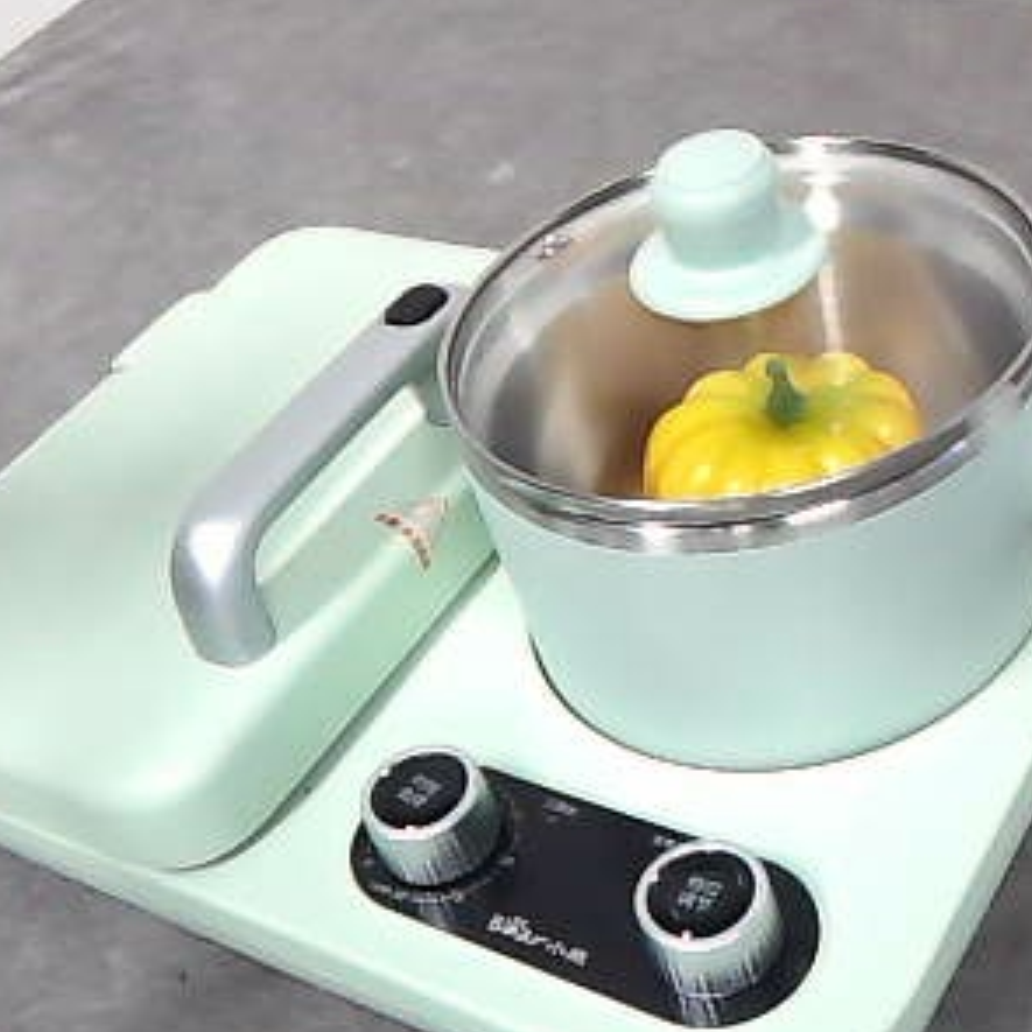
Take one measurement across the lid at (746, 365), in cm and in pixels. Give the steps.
Physical size: about 10.1 cm
Edges: (746, 134), (746, 543)
Size in pixels = 543 - 134 = 409 px
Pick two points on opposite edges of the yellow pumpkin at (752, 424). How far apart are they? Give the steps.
Physical size: about 7.3 cm
Edges: (650, 445), (907, 393)
Size in pixels = sqrt((907 - 650)^2 + (445 - 393)^2) = 262 px
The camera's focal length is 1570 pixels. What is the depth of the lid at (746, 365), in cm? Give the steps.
Distance = focal length * physical size / size in pixels = 1570 * 10.1 / 409 = 38.8 cm
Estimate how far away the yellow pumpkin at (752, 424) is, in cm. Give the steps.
Distance = focal length * physical size / size in pixels = 1570 * 7.3 / 262 = 43.7 cm
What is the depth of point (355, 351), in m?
0.47
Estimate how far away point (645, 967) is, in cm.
38.4
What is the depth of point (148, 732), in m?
0.43
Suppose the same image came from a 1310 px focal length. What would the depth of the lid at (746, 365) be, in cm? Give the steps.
Distance = focal length * physical size / size in pixels = 1310 * 10.1 / 409 = 32.3 cm
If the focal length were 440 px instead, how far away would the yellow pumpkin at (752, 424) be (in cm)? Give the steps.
Distance = focal length * physical size / size in pixels = 440 * 7.3 / 262 = 12.3 cm
